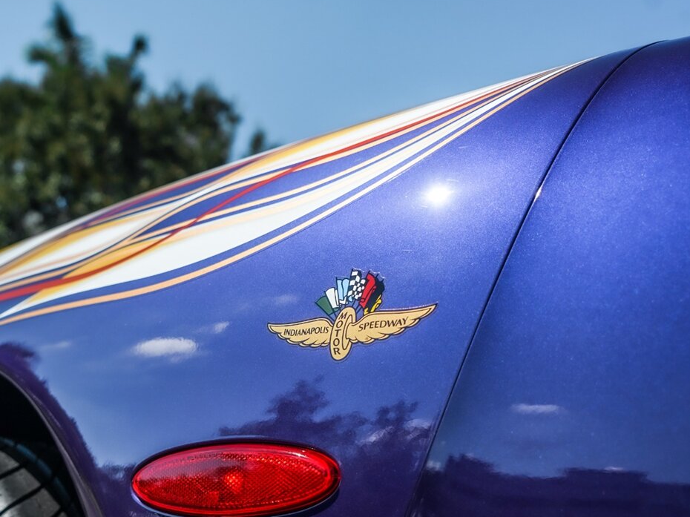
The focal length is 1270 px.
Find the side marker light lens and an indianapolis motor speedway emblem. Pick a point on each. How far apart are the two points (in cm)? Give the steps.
Side marker light lens: pixel (237, 479), depth ≈ 99.5 cm
Indianapolis motor speedway emblem: pixel (350, 317), depth ≈ 99.4 cm
Difference across the image ≈ 15.5 cm
Depth difference = 99.5 − 99.4 = 0.1 cm
Total distance = √(difference across the image² + depth difference²) = √(15.5² + 0.1²) = 15.5 cm
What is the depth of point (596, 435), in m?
0.886
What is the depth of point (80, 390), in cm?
111.0
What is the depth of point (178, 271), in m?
1.129
